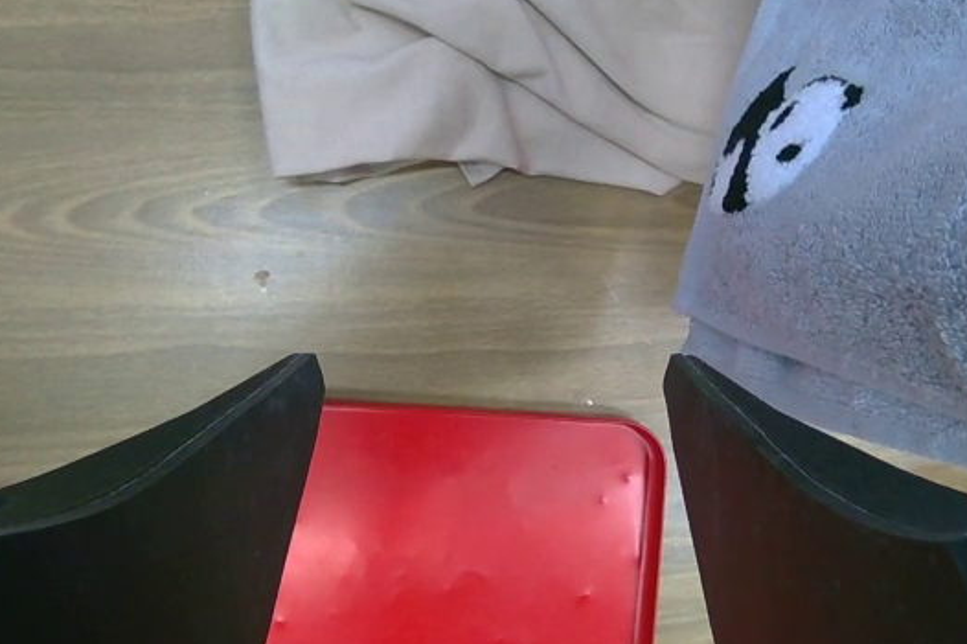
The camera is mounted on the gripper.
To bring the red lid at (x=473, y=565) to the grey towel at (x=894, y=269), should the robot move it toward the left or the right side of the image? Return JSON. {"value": "right"}
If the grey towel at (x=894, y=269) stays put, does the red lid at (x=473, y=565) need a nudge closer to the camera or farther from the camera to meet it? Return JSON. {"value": "closer"}
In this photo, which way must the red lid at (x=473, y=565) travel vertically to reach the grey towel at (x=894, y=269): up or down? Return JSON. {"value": "up"}
